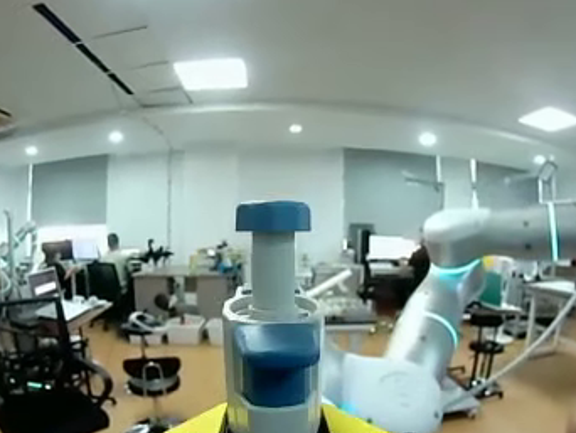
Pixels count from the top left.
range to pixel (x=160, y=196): 17ft.
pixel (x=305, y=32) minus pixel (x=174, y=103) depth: -4ft.
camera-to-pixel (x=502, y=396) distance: 7ft.
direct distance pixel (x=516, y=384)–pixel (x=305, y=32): 11ft.
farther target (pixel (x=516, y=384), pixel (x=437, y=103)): Pixel (x=437, y=103).
